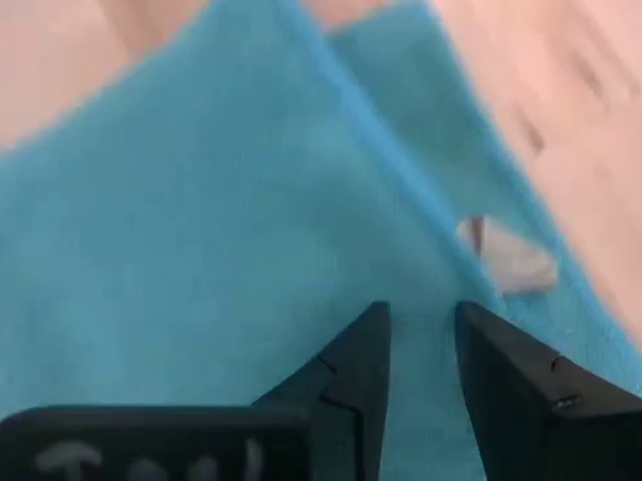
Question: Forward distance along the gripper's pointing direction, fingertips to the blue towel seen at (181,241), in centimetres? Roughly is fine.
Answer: 2

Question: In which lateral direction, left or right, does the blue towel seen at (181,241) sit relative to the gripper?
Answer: left

